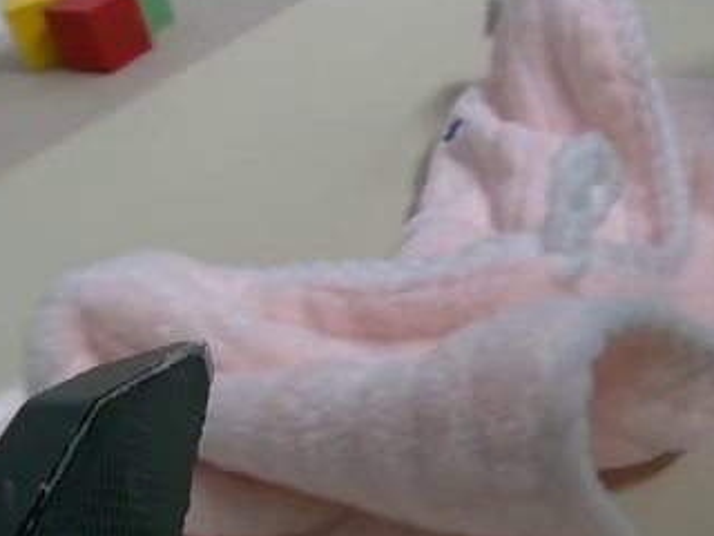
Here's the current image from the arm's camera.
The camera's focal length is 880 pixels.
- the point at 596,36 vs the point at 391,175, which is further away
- The point at 391,175.
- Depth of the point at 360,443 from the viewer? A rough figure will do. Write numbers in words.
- One hundred sixty-seven millimetres.
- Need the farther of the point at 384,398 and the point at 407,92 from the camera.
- The point at 407,92.
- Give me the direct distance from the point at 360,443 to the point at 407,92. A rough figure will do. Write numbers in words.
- Two hundred eighty-one millimetres.
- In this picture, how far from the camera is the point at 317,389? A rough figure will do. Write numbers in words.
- One hundred seventy-four millimetres.
